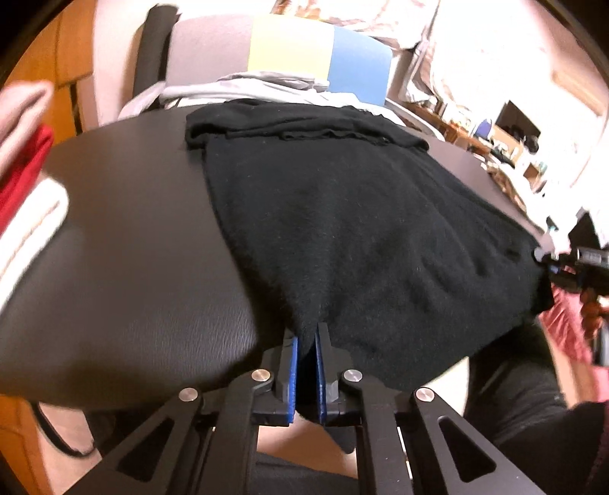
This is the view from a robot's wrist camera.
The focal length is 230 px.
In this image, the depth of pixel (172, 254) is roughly 15.9 centimeters.
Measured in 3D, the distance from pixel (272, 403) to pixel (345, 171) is 24.9 centimeters.
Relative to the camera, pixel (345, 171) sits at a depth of 25.3 centimeters.
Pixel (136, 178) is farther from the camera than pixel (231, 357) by 8.3 centimeters.
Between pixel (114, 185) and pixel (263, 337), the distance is 25.0 centimeters.
